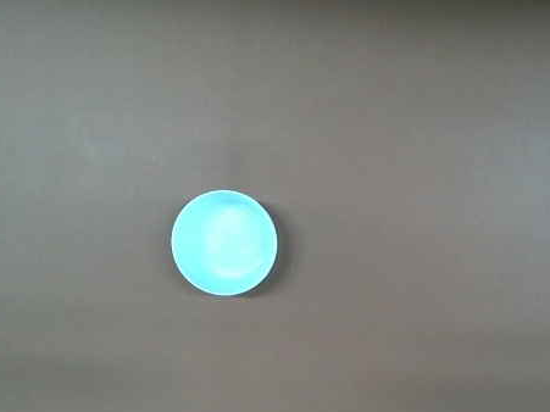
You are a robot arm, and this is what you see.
The distance between the lens and the blue bowl near (x=225, y=238) is 57 cm.
Side to side, the width of the blue bowl near (x=225, y=238) is about 12 cm.
